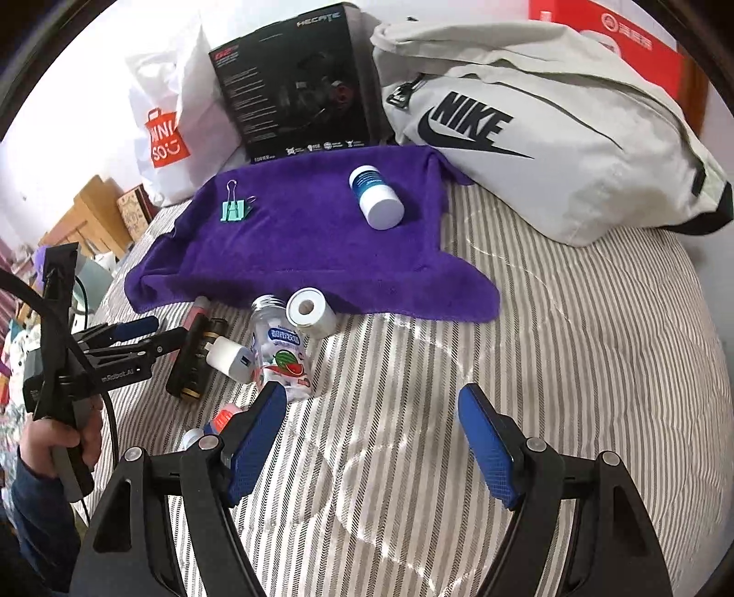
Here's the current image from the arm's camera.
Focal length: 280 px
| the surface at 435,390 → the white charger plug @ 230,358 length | 14.7 cm |
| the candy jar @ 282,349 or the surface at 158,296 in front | the candy jar @ 282,349 |
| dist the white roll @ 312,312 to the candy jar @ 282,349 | 3.2 cm |
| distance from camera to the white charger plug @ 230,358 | 18.6 cm |
